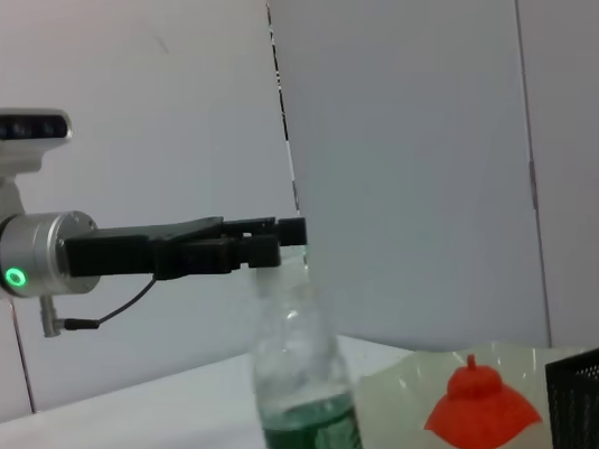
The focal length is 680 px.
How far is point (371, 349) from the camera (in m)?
0.867
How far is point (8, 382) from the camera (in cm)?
81.5
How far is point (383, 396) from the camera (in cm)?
55.1
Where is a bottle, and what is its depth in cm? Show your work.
Pixel: (303, 386)
Edge pixels: (258, 405), (350, 388)
Size in the image = sqrt((350 - 258)^2 + (405 - 388)^2) = 94 px
True size ≈ 5.9 cm
Distance = focal length * true size / size in the image = 680 * 5.9 / 94 = 42.7 cm
